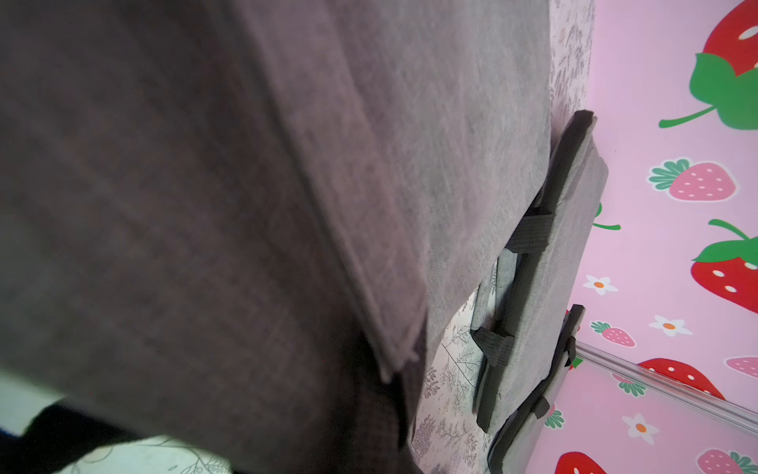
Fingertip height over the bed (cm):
6
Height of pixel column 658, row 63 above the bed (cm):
6
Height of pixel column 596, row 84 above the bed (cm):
0
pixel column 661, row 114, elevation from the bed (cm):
8
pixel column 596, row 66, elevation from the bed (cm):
0
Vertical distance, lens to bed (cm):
12
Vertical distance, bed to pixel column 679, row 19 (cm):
7
